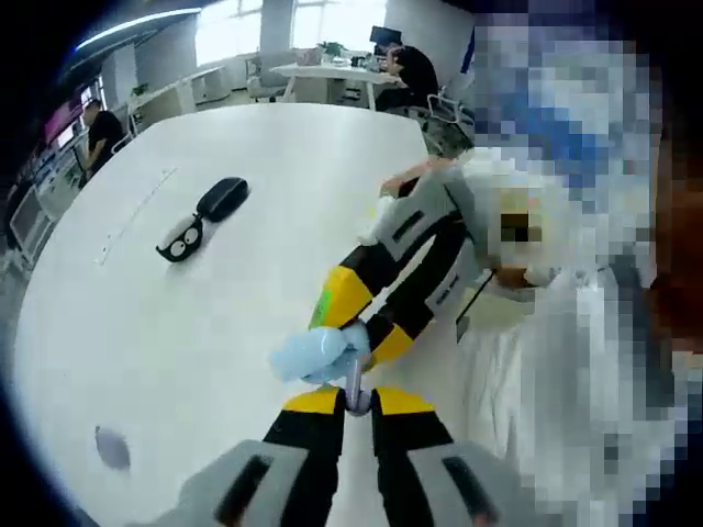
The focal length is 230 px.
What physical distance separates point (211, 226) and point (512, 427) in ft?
1.607

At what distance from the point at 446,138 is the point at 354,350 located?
10.105 ft

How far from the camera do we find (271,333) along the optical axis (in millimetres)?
222

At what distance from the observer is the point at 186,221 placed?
0.747 feet

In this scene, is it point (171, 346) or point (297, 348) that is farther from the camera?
point (171, 346)

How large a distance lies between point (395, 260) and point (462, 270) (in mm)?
57

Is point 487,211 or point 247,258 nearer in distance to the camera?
point 487,211

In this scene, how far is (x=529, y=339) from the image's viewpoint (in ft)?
0.837

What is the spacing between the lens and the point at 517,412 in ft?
0.660

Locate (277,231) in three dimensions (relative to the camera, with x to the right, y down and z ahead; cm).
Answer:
(-10.6, -6.3, 29.3)

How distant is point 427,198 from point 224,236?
26.9 cm

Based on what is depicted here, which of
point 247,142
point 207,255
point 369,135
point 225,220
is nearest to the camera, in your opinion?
point 207,255

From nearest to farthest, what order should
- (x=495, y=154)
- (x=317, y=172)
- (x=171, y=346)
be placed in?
(x=495, y=154) < (x=171, y=346) < (x=317, y=172)

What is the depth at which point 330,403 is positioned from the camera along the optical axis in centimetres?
9.0

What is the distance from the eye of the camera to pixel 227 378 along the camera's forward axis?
0.620 feet

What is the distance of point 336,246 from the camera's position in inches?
11.49

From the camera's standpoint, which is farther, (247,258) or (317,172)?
(317,172)

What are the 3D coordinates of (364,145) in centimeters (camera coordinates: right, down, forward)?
(1.7, -29.7, 45.8)

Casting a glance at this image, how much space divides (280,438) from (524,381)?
12.00 inches

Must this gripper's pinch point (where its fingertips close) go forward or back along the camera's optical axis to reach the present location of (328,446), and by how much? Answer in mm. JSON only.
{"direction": "back", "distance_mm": 63}

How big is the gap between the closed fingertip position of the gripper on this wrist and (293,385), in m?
0.107

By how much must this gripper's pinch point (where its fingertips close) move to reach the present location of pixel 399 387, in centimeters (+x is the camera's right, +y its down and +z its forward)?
(4.5, 5.8, 8.6)

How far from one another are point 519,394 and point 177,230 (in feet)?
1.572

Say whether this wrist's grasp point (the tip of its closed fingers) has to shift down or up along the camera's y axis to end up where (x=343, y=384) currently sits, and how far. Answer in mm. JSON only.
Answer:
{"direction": "down", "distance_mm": 52}

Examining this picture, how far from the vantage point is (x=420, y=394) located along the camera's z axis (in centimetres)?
20.8

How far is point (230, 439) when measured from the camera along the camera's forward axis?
0.156 meters

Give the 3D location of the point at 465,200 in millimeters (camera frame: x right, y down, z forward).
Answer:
(66, -48, 125)
